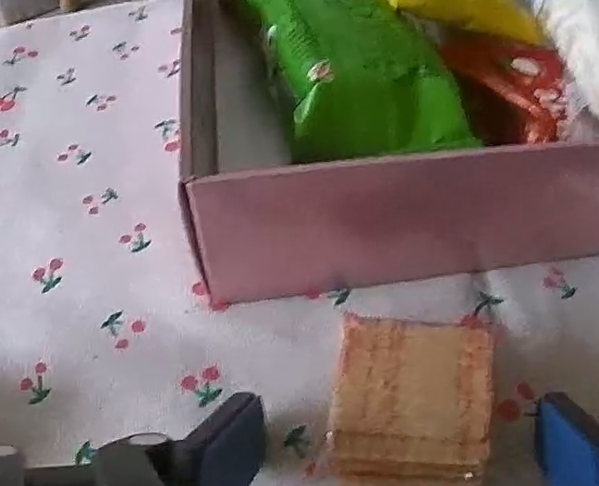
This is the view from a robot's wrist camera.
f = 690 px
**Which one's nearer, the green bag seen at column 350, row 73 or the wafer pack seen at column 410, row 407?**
wafer pack

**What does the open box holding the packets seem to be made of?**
It seems to be made of cardboard.

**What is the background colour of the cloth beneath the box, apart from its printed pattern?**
White or off-white

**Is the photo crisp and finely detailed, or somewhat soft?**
The photo is somewhat soft, with fine details looking smeared.

